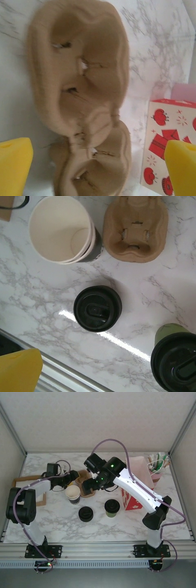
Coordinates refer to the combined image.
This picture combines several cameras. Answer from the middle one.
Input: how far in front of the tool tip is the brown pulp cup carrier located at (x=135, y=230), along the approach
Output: 259 millimetres.
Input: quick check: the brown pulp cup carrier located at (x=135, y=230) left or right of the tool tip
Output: Right.
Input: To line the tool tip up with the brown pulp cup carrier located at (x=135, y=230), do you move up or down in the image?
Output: Up.
